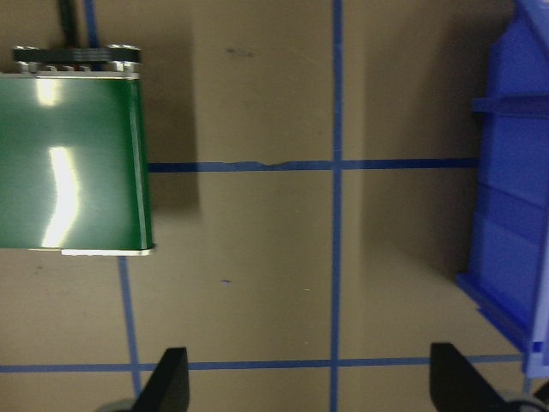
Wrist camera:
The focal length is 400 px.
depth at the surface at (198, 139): 40.8 centimeters
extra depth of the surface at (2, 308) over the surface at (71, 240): 9.2 centimeters
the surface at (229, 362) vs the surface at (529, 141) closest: the surface at (529, 141)
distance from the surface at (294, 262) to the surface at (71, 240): 22.5 centimeters
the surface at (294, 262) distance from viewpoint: 44.5 centimeters
